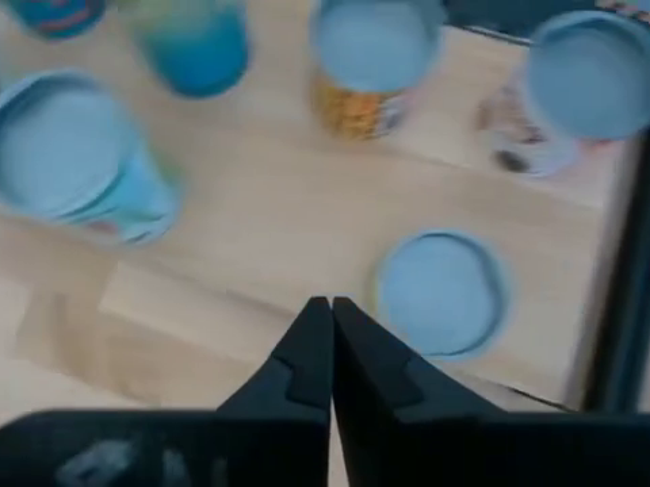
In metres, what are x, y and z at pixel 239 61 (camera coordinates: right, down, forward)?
(-0.051, -0.107, 0.253)

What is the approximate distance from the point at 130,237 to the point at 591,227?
0.833 feet

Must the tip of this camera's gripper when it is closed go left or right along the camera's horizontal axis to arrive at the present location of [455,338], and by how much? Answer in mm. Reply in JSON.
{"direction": "right", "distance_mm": 68}

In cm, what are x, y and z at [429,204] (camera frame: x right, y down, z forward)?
(5.9, -2.2, 25.6)

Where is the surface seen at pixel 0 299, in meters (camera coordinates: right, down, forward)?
(-0.224, 0.039, 0.285)

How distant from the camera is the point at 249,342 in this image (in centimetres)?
28.3

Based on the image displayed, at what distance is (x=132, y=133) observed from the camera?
179mm

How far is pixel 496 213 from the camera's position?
0.255 meters

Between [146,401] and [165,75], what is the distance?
20.3 centimetres

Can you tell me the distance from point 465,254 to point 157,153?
0.189m

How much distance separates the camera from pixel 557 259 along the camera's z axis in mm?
252

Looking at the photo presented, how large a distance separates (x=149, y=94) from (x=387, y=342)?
0.813 ft

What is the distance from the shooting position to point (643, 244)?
26.5cm

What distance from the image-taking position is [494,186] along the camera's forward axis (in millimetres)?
258

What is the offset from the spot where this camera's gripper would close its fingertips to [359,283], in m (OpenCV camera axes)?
(0.017, 0.004, 0.138)

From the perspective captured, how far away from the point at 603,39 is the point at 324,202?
151 millimetres

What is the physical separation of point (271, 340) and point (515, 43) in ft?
0.780

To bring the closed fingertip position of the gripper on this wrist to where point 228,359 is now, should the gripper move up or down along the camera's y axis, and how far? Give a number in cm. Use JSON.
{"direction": "down", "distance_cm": 5.7}

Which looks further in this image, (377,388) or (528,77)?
(528,77)

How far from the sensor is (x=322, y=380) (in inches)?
2.51

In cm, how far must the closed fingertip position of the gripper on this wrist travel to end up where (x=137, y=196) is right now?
13.1

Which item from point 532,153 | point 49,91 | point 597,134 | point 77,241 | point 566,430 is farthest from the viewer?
point 77,241

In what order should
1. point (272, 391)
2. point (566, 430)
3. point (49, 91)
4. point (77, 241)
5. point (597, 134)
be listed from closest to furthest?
point (566, 430), point (272, 391), point (49, 91), point (597, 134), point (77, 241)

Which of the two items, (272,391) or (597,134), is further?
(597,134)

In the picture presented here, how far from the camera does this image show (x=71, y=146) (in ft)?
0.577

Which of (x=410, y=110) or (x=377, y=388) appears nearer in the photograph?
(x=377, y=388)

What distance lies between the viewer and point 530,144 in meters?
0.228
